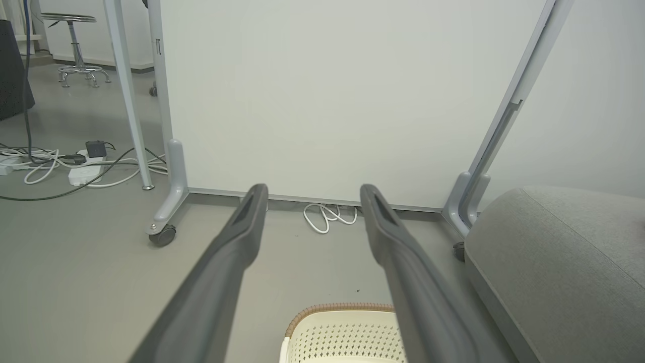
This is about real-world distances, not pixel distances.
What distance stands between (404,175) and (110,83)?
97.77 inches

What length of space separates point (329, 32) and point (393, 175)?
0.485 metres

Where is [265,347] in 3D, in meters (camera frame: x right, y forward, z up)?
(-0.117, 0.500, -0.362)

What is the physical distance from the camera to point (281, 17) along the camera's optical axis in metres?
0.594

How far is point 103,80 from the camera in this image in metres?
2.056

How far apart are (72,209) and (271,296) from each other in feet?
2.308

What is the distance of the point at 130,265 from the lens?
2.009 feet

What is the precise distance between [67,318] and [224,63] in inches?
26.42

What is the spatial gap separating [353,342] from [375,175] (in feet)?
1.635

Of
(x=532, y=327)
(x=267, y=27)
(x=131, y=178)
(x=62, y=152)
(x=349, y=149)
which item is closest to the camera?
(x=532, y=327)

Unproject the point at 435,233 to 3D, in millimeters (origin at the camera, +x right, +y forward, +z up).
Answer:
(426, 917, -224)

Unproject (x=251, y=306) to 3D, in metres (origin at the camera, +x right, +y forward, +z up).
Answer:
(-0.166, 0.573, -0.314)

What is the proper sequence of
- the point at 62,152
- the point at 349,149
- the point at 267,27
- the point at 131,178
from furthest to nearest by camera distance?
the point at 62,152
the point at 131,178
the point at 349,149
the point at 267,27

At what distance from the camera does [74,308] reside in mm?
496

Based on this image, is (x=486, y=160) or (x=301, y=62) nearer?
(x=301, y=62)

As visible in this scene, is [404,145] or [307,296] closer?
[307,296]

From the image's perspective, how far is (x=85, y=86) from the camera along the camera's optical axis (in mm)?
1848

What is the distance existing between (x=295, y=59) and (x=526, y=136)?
0.789m

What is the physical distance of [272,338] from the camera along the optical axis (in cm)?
51.9

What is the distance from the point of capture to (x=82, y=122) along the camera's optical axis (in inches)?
51.97

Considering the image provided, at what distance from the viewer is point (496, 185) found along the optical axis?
892mm

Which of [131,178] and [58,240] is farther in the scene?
[131,178]

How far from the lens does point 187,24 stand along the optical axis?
587 millimetres
